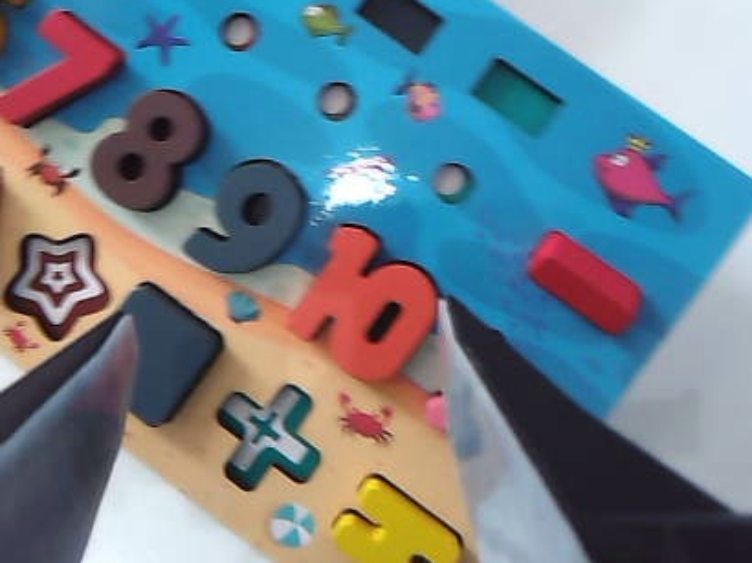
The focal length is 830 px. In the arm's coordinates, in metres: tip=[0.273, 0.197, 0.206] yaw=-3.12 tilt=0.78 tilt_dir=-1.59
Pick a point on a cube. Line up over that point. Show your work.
Cube: pixel (160, 354)
Spot straight below the gripper: (263, 402)
Gap right in the image ≈ -0.033 m
Gap up in the image ≈ 0.013 m
Image right, in the arm's axes = (cos(yaw), sin(yaw)) = (cos(-3.12), sin(-3.12)) = (-1.000, -0.022)
Image up, in the arm's axes = (-sin(yaw), cos(yaw)) = (0.022, -1.000)
Move = gap right × image right + gap up × image up = -0.033 × (-1.000, -0.022) + 0.013 × (0.022, -1.000) = (0.033, -0.012) m
Goal = tip + move = (0.273, 0.197) + (0.033, -0.012) = (0.306, 0.185) m
Distance to move = √(0.033² + (-0.012)²) = 0.035 m
Lined up before moving (within 0.02 m)? 0.035 ≥ 0.02, so no
